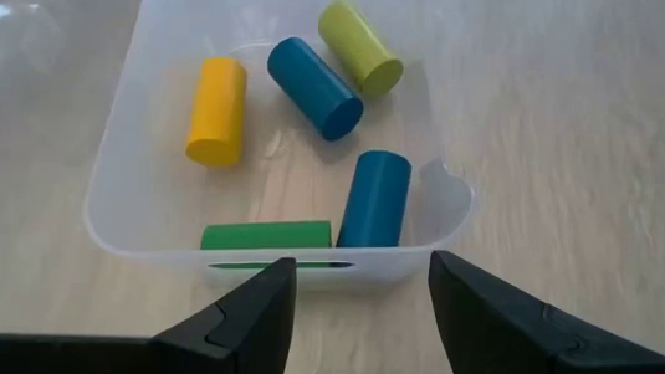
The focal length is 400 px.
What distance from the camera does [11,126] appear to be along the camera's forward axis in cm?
26.0

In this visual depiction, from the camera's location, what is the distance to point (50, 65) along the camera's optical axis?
0.936 feet

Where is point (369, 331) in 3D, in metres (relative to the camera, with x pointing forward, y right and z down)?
(0.193, 0.018, 0.070)

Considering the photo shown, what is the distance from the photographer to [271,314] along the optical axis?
74 millimetres

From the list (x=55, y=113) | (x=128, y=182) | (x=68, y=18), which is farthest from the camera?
(x=68, y=18)

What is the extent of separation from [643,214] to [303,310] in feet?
0.607

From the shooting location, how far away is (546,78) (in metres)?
0.263

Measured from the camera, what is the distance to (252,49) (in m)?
0.284

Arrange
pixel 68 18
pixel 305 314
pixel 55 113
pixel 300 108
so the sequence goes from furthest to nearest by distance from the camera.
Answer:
pixel 68 18 → pixel 55 113 → pixel 300 108 → pixel 305 314

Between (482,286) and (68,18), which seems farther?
(68,18)

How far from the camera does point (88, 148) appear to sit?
0.250 m

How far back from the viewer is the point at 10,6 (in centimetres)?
31.8

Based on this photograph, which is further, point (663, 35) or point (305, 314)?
point (663, 35)

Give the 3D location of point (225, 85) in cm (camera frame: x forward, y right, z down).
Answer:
(22.9, -6.1, -5.8)

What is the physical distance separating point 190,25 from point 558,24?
0.247 meters

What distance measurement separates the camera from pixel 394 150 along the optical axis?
24.1cm

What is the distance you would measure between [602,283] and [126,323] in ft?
0.784

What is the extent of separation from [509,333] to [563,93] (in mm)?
234

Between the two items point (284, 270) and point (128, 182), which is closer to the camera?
point (284, 270)

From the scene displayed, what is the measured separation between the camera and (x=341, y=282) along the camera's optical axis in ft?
0.671

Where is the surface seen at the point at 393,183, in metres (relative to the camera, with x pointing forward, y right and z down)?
(0.196, 0.029, -0.002)

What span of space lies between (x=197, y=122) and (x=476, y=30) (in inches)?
7.85

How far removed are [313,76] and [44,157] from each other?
0.181 metres
